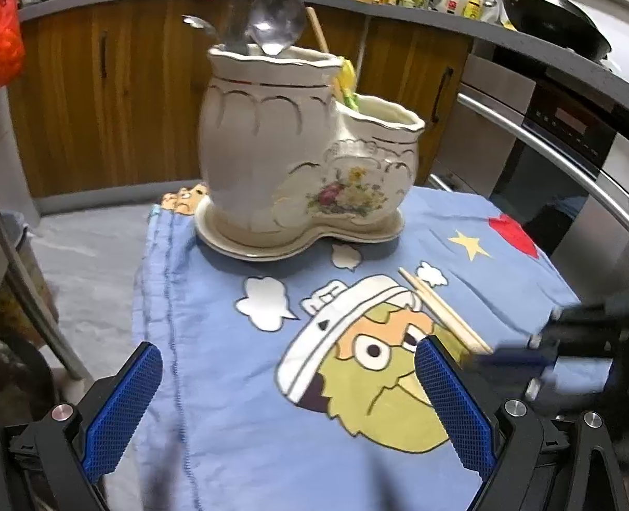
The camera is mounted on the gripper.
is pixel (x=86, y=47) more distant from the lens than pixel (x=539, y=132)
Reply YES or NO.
YES
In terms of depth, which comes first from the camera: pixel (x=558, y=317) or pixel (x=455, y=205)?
Pixel (x=558, y=317) is nearer the lens.
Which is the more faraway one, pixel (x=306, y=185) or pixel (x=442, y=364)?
Pixel (x=306, y=185) is more distant.
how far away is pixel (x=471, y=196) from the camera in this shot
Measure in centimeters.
Estimated at 42.0 centimeters.
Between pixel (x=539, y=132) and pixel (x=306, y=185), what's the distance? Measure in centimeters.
I'd say 53.7 centimeters.
